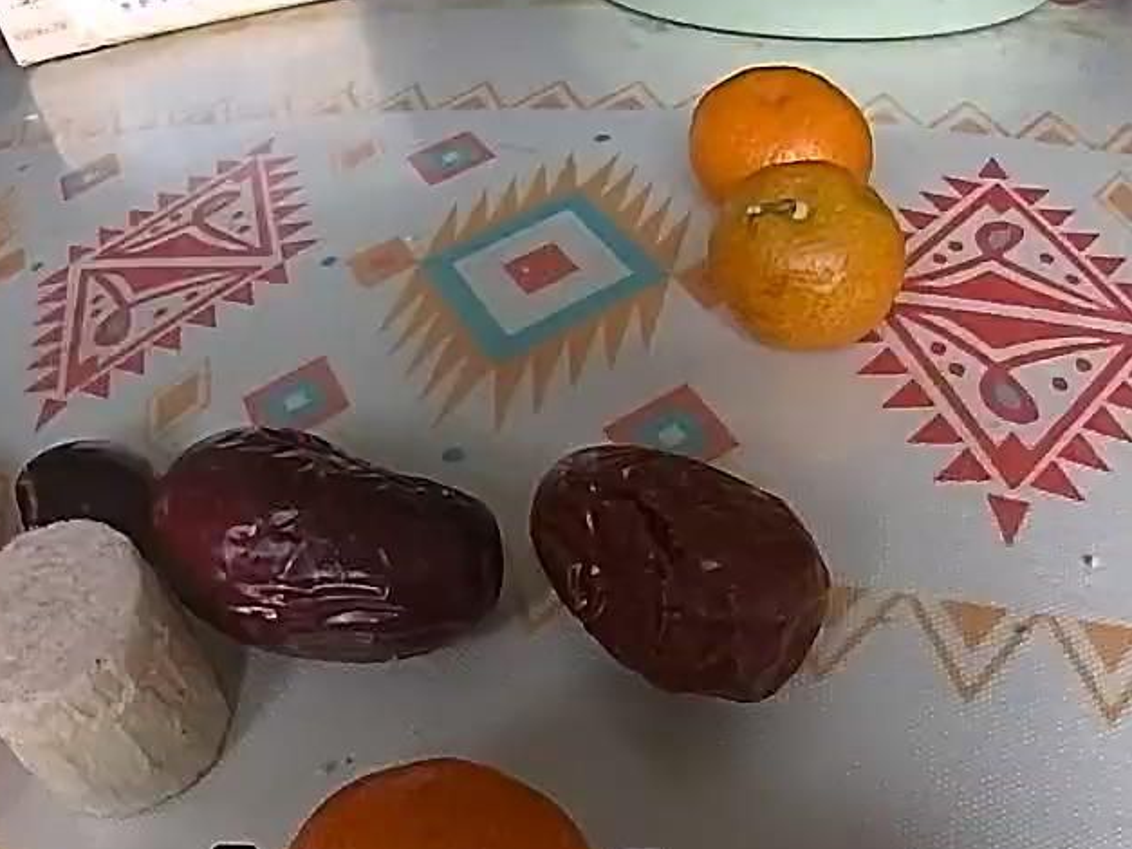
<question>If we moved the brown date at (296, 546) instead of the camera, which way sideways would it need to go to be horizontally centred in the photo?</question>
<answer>right</answer>
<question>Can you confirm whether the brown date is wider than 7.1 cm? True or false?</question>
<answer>False</answer>
